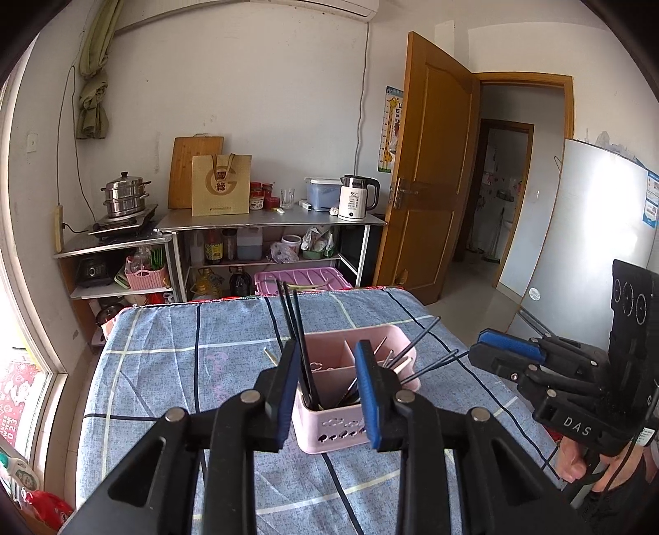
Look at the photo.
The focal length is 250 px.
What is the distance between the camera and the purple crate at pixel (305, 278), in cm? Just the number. 154
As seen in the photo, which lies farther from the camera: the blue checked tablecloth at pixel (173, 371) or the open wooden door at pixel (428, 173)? open wooden door
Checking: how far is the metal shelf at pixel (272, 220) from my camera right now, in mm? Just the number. 1197
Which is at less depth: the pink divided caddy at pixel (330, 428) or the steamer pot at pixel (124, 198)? pink divided caddy
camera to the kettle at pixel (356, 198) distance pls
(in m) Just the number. 1.26
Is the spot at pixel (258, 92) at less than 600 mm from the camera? No.
